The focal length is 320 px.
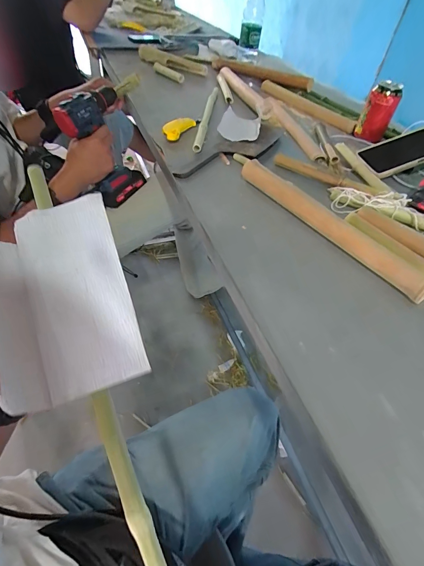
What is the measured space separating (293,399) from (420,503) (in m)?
0.86

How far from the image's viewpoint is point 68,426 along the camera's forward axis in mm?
1170

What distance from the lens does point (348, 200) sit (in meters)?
0.53

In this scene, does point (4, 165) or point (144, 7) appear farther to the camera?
point (144, 7)

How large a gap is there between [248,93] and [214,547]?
3.024 ft

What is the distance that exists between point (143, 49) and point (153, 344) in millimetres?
962

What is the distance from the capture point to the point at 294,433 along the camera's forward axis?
1.04 meters

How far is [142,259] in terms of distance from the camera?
4.943ft

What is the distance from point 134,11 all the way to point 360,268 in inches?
58.00

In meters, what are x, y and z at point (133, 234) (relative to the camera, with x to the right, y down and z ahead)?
(-0.192, -0.118, 0.791)

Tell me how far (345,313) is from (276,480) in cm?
82.3

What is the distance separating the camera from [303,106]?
82.6 cm

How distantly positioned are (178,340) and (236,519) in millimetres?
713

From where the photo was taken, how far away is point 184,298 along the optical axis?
134.8 cm

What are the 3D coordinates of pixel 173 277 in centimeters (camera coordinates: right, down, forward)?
(-16.8, -2.4, 139.2)

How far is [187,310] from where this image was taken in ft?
4.36

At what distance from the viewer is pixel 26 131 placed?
0.83m

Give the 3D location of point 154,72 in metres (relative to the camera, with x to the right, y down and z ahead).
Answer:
(-0.159, -0.584, 0.894)

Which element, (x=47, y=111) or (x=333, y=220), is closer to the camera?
(x=333, y=220)

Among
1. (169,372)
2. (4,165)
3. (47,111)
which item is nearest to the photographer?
(4,165)

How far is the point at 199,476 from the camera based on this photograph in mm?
484

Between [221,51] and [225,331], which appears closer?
[221,51]

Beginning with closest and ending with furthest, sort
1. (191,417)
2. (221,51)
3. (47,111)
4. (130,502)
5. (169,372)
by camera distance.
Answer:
(130,502), (191,417), (47,111), (221,51), (169,372)
